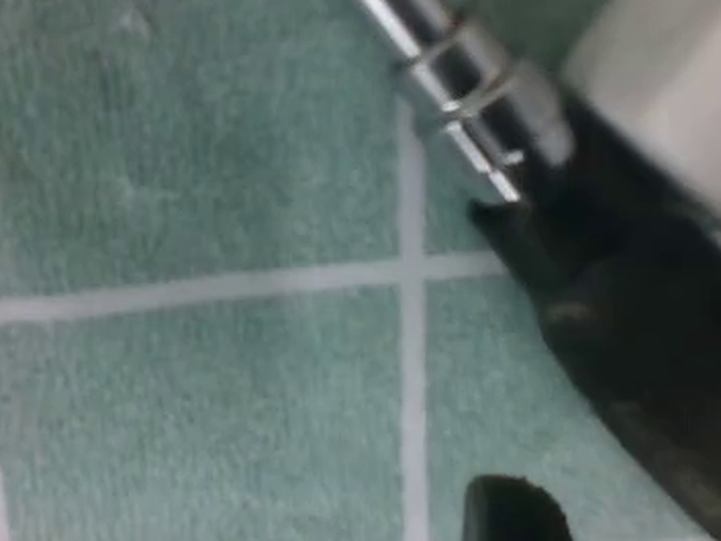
direct distance the black-handled screwdriver at pixel (677,384)–point (131,172) (mm): 59
point (474,337) distance from lens (mm): 140
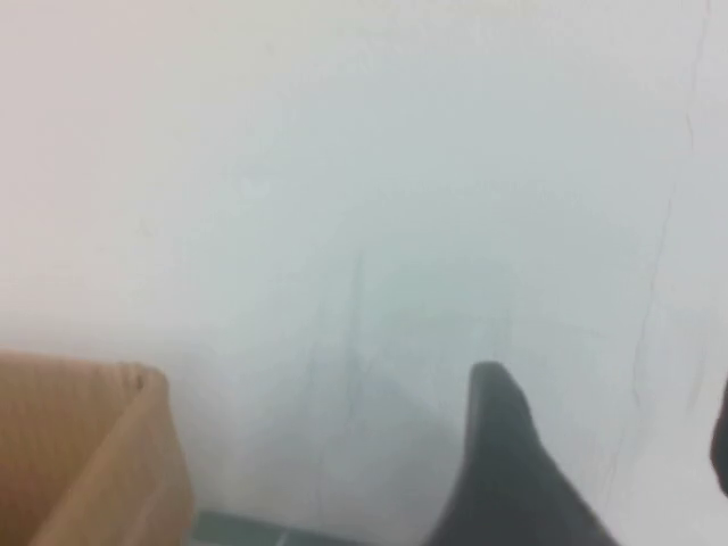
direct distance point (292,46)–point (213,214) (mm): 82
point (297,207) distance from lens (mm): 299
